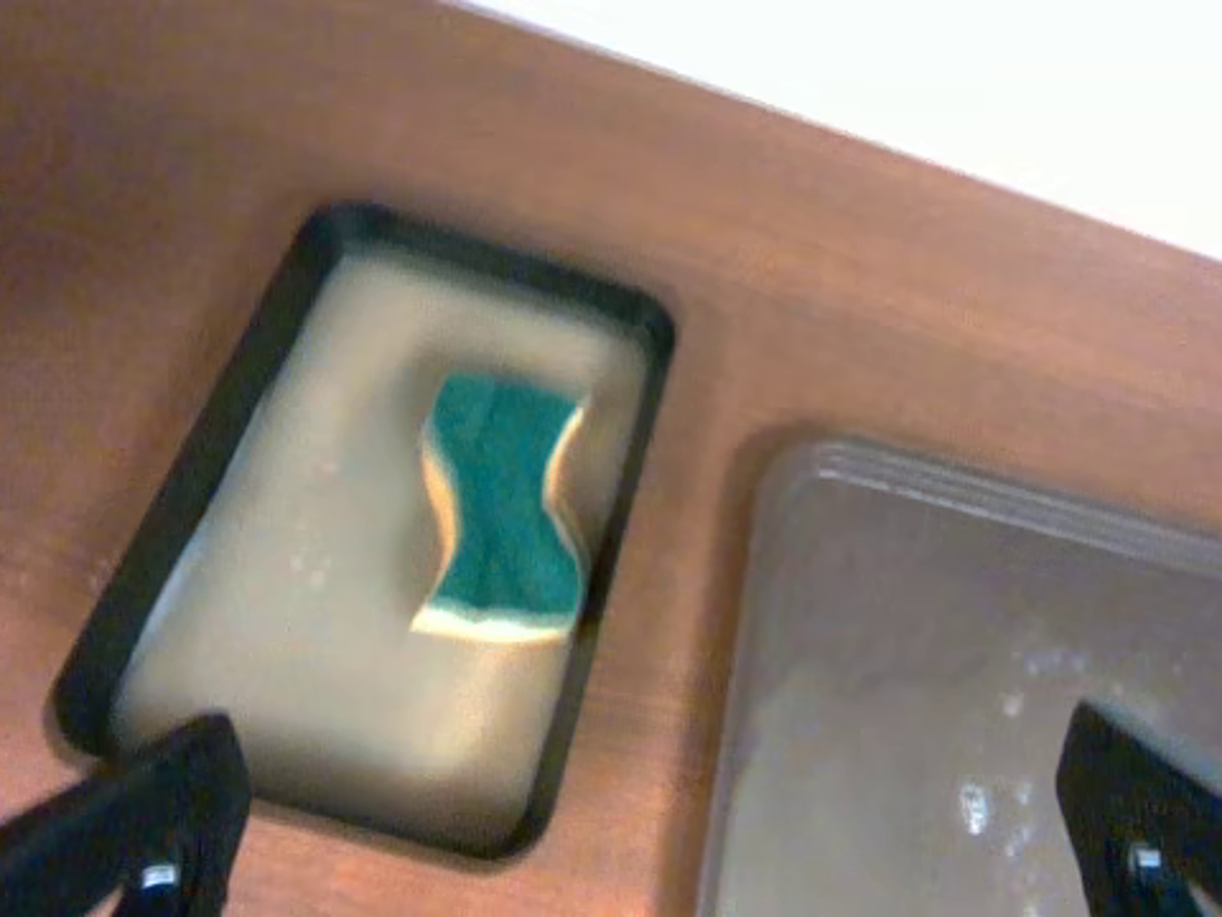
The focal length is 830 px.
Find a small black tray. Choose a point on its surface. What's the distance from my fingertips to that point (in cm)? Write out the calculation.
Where the fingertips would meet: at (651, 752), depth ≈ 9.5 cm
Small black tray: at (635, 317), depth ≈ 42.9 cm
Forward = object depth − fingertip depth = 42.9 − 9.5 = 33.4 cm
Right of the fingertips ≈ -1.2 cm
Down from the fingertips ≈ -10.8 cm
Total distance = √(forward² + right² + down²) = √(33.4² + (-1.2)² + (-10.8)²) = 35.1 cm
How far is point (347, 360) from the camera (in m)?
0.41
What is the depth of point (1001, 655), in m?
0.41
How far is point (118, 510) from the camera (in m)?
0.36
